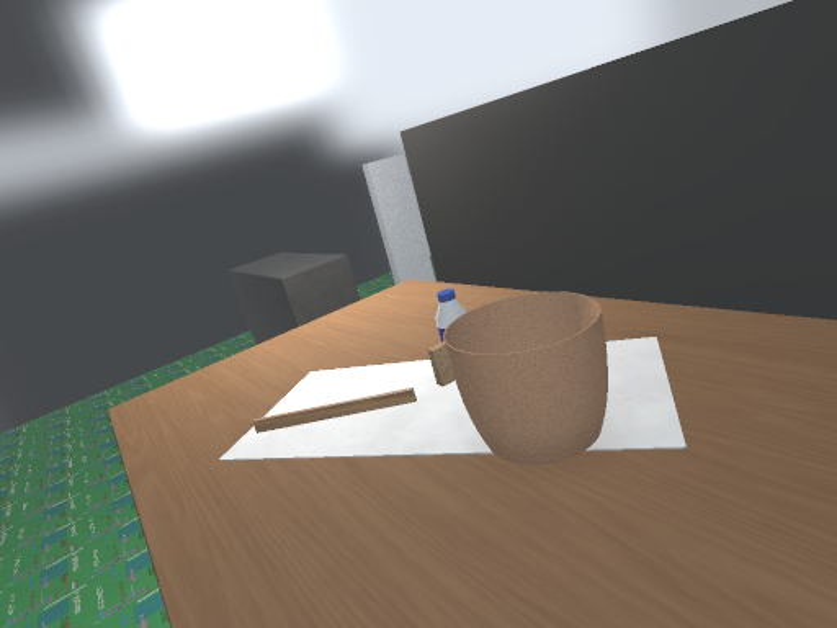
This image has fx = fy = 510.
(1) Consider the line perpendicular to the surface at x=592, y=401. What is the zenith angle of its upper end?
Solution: ~82°
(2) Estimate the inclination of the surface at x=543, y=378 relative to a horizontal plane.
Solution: ~89°
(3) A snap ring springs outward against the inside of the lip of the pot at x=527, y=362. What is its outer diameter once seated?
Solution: ~18.2 centimetres
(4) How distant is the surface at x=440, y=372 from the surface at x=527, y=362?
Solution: ~31.4 centimetres
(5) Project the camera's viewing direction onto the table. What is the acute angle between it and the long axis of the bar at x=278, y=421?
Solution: ~81°
